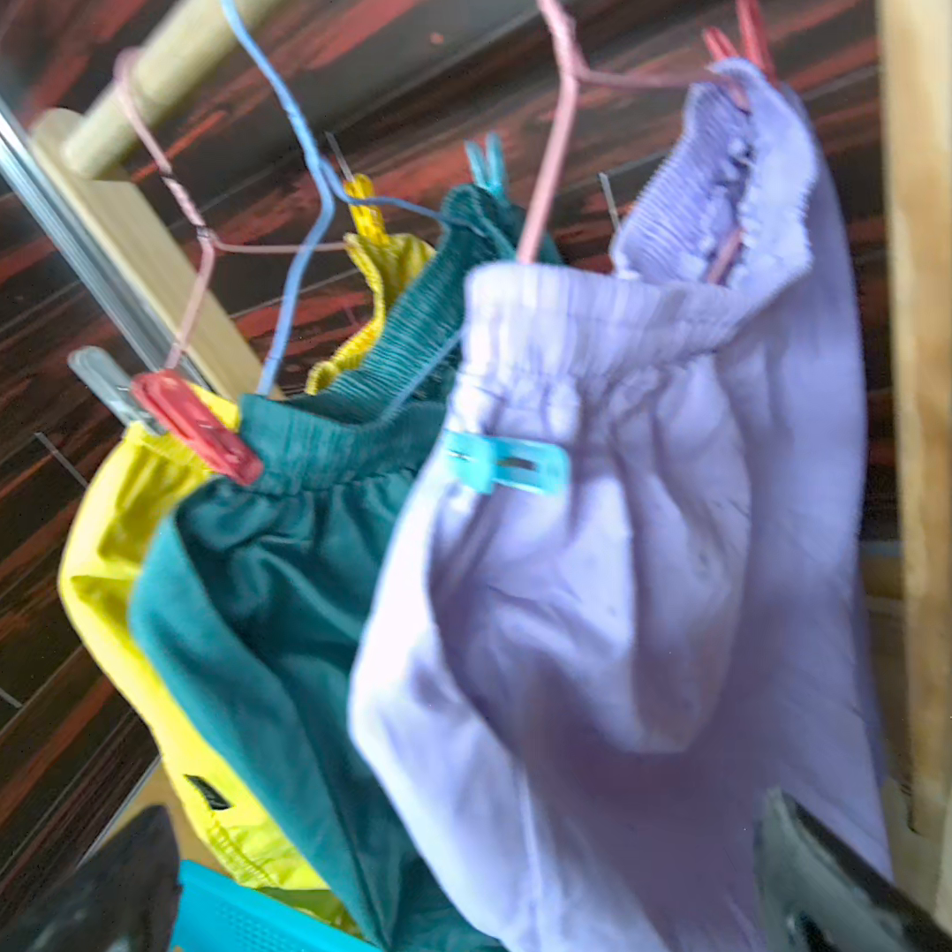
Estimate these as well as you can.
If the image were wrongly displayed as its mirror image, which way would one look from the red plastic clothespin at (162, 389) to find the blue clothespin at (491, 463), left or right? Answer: Left.
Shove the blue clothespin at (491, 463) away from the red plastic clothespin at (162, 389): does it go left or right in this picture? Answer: Right.
